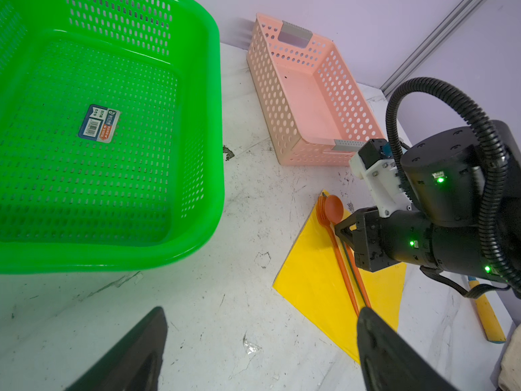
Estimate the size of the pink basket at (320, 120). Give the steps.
Physical size ≈ 29.6 cm
Edges: (291, 24), (336, 165)
Apparent size = √((336 - 291)² + (165 - 24)²) = 148 px
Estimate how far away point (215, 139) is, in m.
0.243
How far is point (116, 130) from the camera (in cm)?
30.1
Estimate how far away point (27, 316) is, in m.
0.197
